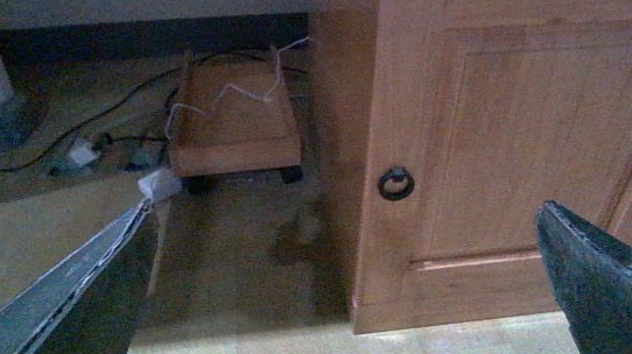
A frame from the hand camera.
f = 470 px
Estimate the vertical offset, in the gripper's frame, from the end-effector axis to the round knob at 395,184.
down: 9.9 in
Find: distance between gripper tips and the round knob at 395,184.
about 16.6 in
